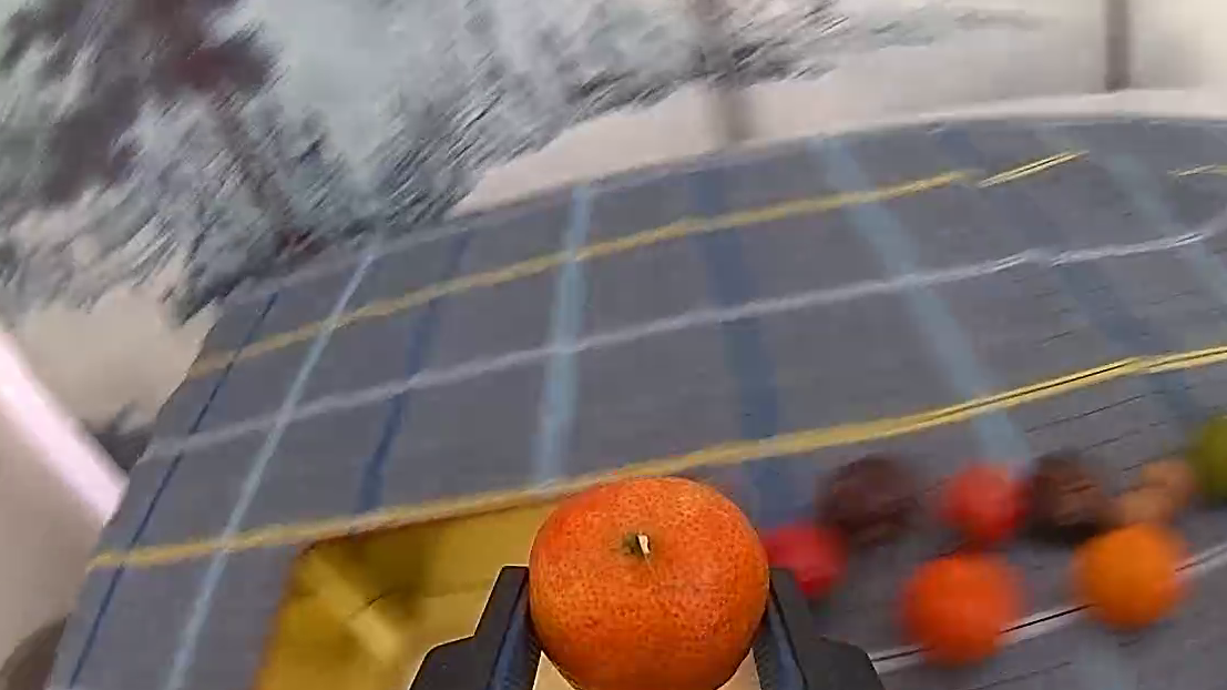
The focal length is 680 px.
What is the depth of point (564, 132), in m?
0.65
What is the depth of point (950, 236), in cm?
38.2
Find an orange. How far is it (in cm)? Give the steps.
Pixel: (650, 577)
Endpoints: (529, 594), (766, 594)
Size in the image = 766 − 529 = 237 px
Actual size ≈ 3.6 cm
Depth = focal length × actual size ÷ size in the image = 680 × 3.6 ÷ 237 = 10.3 cm
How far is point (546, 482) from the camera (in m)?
0.31
